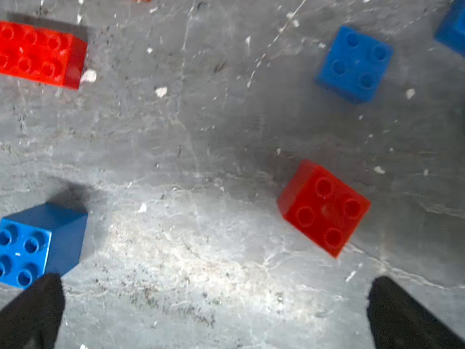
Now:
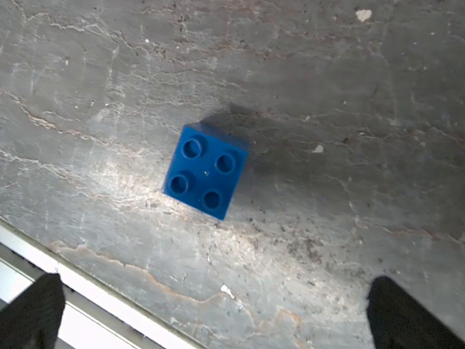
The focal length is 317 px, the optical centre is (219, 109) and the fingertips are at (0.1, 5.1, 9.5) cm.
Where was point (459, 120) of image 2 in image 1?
[245, 164]
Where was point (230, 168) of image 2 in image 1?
[35, 249]
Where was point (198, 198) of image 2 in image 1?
[15, 278]
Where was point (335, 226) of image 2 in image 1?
[165, 272]
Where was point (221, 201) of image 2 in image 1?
[31, 277]
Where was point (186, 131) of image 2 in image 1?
[3, 223]
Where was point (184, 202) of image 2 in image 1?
[6, 283]
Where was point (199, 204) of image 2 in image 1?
[16, 283]
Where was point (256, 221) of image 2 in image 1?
[101, 281]
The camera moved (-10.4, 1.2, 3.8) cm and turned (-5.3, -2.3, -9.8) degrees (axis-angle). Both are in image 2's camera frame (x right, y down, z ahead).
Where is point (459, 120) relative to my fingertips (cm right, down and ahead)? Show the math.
Match in image 1: (245, 164)
Lens distortion: small
With the camera's turn undone = (245, 164) rotated by (5.3, 2.3, 9.8) degrees = (250, 139)
Shift in x = 250 - 459 = -209 px
Pixels from centre = 250 - 219 = 31 px
Depth = (focal length · move right - pixels from centre · move ahead) / shift = (317 · (-10.4) - 31 · 3.8) / (-209) = (-3296.8 - 117.8) / (-209) = -3414.6 / (-209) = 16.3 cm
Right of the camera = (x - centre x) · depth / focal length = (459 - 219) · 16.3 / 317 = 12.3 cm
Down from the camera = (y - centre y) · depth / focal length = (120 - 109) · 16.3 / 317 = 0.6 cm
Offset = (right, down, depth) - fingertips = (12.3, 0.6, 16.3) - (0.1, 5.1, 9.5) = (12.2, -4.5, 6.8) cm
Would the fingertips close on that exact spot? no
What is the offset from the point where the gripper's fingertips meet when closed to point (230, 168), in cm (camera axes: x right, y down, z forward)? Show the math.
Match in image 1: (35, 249)
Lens distortion: small
With the camera's turn undone = (35, 249) rotated by (5.3, 2.3, 9.8) degrees = (39, 183)
Shift in x = 39 - 230 = -191 px
Pixels from centre = 39 - 219 = -180 px
Depth = (focal length · move right - pixels from centre · move ahead) / shift = (317 · (-10.4) - (-180) · 3.8) / (-191) = (-3296.8 - (-684)) / (-191) = -2612.8 / (-191) = 13.7 cm
Right of the camera ≈ 0.4 cm
Down from the camera ≈ 2.4 cm
Offset = (right, down, depth) - fingertips = (0.4, 2.4, 13.7) - (0.1, 5.1, 9.5) = (0.3, -2.7, 4.2) cm
Would the fingertips close on that exact spot? no
